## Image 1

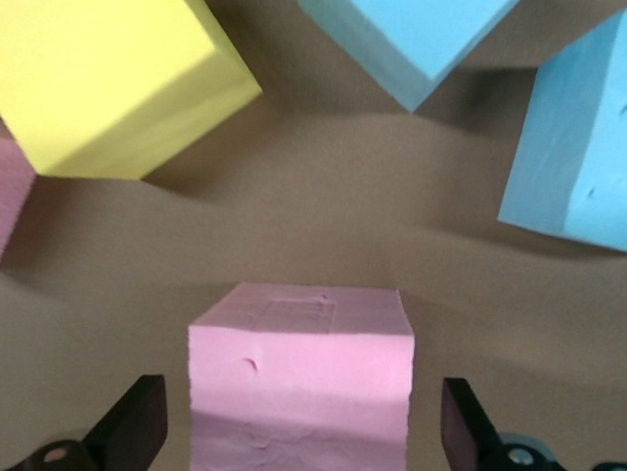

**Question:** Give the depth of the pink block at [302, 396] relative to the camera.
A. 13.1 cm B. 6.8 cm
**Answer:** A

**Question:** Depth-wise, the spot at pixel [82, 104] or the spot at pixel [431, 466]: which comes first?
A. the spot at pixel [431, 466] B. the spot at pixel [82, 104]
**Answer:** B

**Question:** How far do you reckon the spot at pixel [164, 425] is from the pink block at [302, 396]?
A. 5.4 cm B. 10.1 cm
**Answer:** A

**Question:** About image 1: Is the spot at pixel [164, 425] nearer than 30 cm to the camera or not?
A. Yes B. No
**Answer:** A

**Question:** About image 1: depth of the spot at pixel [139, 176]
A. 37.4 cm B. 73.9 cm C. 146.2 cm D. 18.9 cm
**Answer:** D

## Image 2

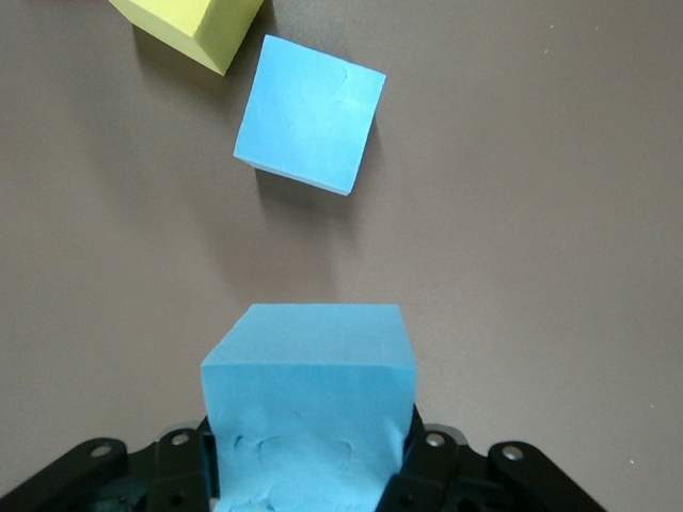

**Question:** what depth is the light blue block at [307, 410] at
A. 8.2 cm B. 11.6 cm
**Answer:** B

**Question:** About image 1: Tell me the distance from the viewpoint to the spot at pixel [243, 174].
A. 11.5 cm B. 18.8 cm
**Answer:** B

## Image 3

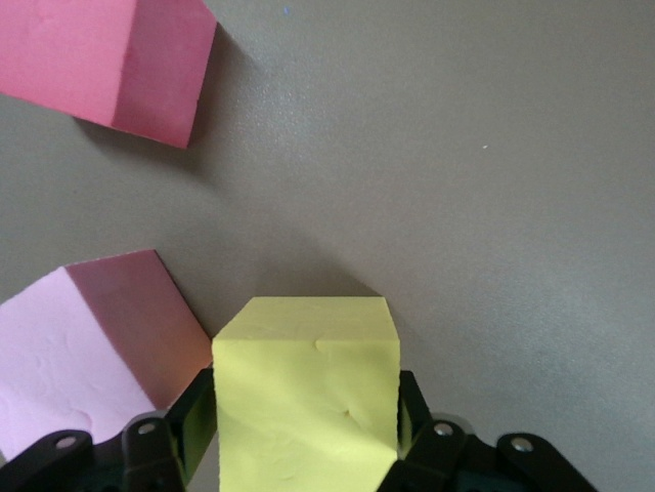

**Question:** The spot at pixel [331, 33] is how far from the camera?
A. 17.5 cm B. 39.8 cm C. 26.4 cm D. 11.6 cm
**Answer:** A

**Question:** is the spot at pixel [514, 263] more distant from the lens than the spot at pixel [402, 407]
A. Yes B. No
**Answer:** A

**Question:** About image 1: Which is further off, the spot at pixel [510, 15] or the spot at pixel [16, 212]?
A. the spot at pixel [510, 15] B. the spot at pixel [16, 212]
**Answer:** B

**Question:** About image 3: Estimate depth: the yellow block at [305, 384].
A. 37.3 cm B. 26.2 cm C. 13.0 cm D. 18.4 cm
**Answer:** C

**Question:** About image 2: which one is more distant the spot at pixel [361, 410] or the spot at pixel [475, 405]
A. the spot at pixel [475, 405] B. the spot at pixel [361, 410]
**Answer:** A

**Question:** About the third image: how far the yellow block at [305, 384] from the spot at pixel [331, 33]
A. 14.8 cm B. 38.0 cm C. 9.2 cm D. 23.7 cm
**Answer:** A

